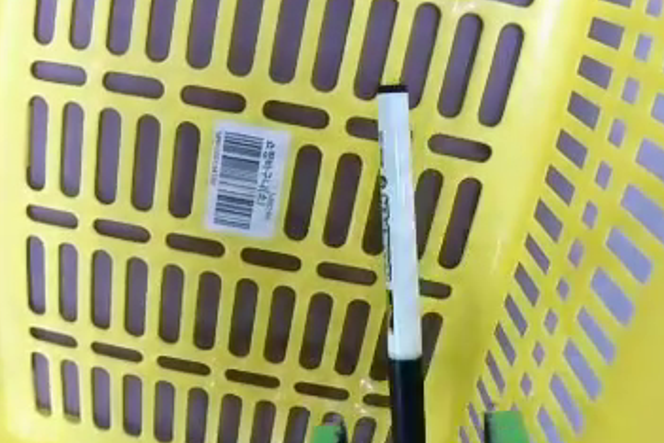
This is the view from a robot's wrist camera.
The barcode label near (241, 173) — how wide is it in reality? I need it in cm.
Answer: 2.4 cm
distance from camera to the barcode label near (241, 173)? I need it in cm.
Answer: 22.8 cm
